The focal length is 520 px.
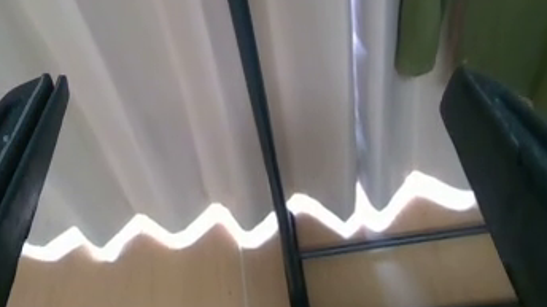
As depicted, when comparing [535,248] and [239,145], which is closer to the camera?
[535,248]

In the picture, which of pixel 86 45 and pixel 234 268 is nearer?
pixel 86 45

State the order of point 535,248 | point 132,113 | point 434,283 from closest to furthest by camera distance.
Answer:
point 535,248 → point 132,113 → point 434,283

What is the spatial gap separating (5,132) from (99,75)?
28.37 inches

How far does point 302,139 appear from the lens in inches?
41.23

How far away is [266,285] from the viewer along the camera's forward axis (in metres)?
1.120

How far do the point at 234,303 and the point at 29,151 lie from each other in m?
1.037

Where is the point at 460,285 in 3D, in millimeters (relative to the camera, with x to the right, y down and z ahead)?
(353, 252, 1078)

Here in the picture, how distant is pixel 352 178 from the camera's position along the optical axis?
1082 mm

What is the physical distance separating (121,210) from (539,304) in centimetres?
112.8

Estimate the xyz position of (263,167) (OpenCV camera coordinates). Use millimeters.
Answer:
(-26, 27, 1071)

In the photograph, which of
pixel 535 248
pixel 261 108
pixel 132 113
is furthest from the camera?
pixel 132 113

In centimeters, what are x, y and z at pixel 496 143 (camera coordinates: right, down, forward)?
(5.5, -0.3, 13.8)

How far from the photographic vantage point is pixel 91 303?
45.00 inches

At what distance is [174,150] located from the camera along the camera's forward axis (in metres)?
0.996

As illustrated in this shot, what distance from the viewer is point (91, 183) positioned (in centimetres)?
106.2

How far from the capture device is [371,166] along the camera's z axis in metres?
1.068

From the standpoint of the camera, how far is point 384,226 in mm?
1167

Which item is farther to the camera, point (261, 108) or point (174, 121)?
point (174, 121)

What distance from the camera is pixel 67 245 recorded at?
1207mm

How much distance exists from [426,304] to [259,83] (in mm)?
648

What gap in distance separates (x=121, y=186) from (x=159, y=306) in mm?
267

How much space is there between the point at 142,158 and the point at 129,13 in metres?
0.301
